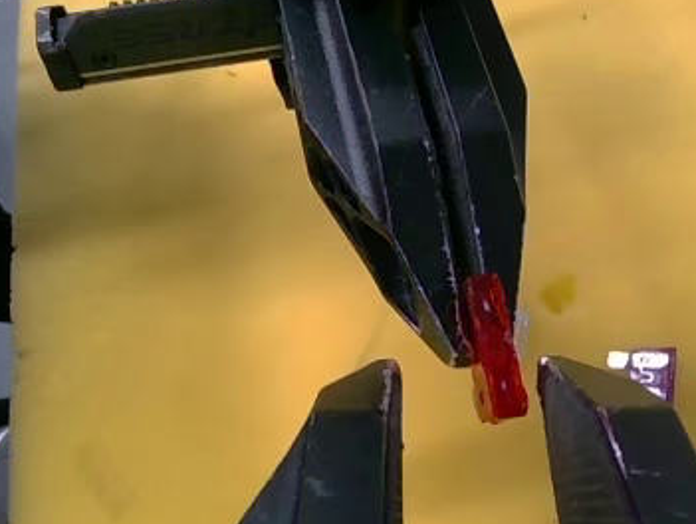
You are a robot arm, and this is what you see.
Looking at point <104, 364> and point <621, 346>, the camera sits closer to point <621, 346>.
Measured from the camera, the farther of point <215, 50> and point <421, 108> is point <215, 50>.
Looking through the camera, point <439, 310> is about 107 mm away.
